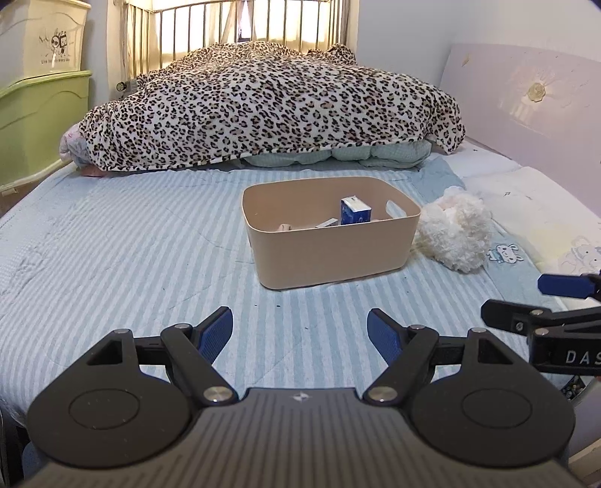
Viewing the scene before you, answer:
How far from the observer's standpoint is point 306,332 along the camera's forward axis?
0.379 m

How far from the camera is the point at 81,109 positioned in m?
1.060

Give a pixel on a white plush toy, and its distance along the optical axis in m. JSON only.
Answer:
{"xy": [456, 233], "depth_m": 0.472}

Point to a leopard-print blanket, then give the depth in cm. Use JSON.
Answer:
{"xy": [271, 109], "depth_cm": 79.8}

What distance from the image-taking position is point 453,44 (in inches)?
45.39

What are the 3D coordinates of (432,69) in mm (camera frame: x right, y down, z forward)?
(777, -1043, 1299)

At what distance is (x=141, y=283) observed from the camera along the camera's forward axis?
1.423 ft

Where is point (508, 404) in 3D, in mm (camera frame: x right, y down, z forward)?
(49, 38, 45)

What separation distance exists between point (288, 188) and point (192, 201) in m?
0.293

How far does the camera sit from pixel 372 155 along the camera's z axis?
0.978 meters

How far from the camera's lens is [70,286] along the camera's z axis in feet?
1.298

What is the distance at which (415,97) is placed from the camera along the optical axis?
2.643 feet

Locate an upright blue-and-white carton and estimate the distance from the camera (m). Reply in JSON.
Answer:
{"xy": [355, 211], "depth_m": 0.493}

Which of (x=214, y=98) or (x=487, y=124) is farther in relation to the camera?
(x=487, y=124)

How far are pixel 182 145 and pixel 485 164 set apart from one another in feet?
3.527

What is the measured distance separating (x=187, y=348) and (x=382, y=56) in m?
1.681

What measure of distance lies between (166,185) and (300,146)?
44.0cm

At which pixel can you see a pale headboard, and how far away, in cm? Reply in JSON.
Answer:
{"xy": [526, 113], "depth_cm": 76.5}

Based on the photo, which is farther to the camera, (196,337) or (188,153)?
(188,153)

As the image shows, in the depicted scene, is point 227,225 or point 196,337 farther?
point 227,225

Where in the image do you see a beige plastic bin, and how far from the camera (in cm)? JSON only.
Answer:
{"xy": [331, 248], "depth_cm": 41.1}

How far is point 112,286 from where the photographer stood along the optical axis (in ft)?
1.361
